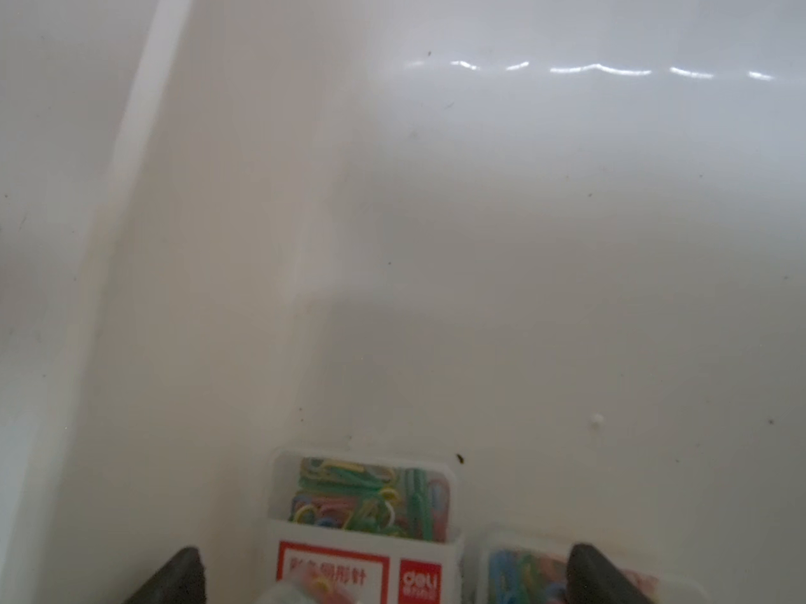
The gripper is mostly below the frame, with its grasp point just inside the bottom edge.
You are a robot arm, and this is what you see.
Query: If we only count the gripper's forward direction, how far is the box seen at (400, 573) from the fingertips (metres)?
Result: 0.006m
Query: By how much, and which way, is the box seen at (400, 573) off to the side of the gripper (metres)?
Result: right by 0.004m
